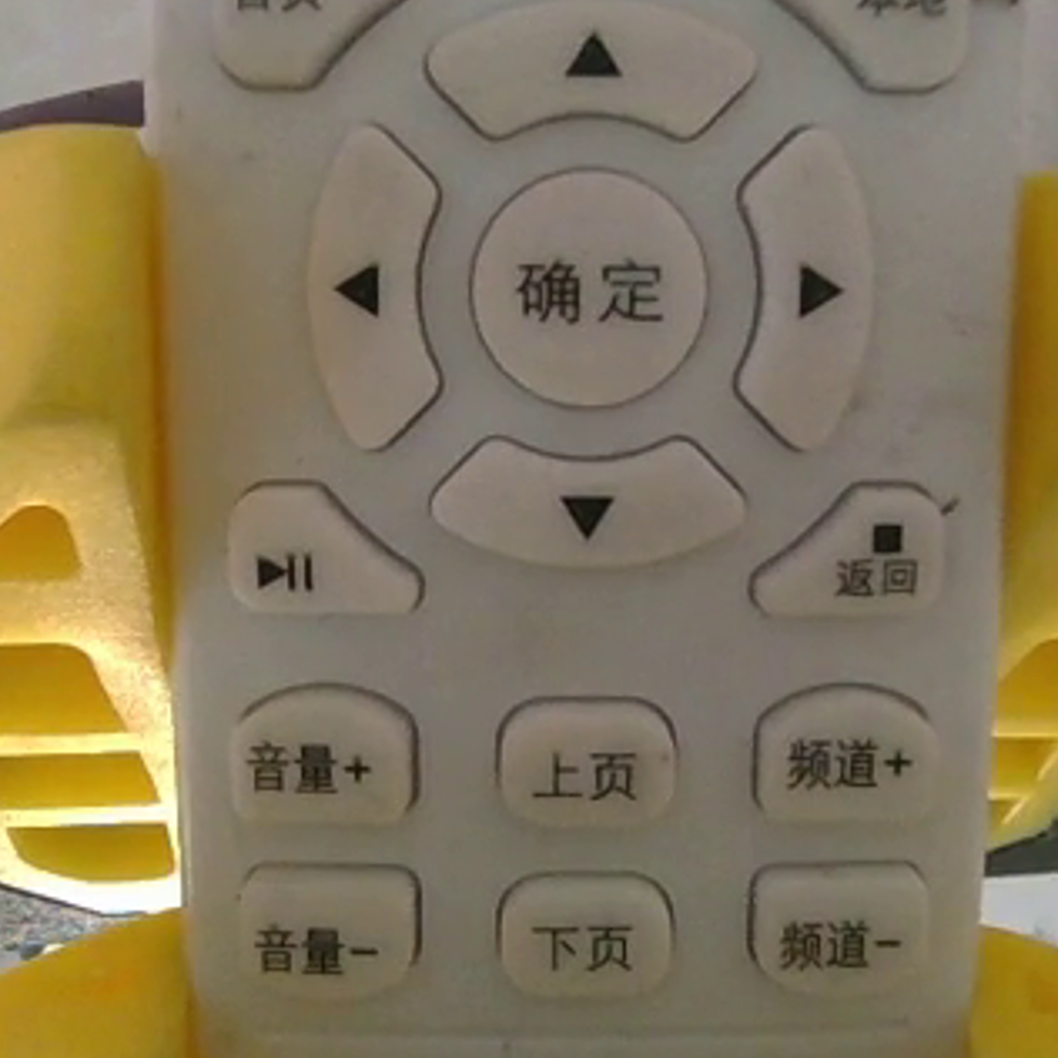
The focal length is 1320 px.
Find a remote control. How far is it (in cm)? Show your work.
Position in the image: (590, 480)
Opposite edges: (172, 478), (1002, 478)
Apparent size = 1002 - 172 = 830 px
Actual size ≈ 4.6 cm
Distance = focal length · actual size / apparent size = 1320 · 4.6 / 830 = 7.3 cm
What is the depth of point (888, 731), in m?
0.074
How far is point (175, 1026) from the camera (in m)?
0.075
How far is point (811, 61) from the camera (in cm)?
7.0
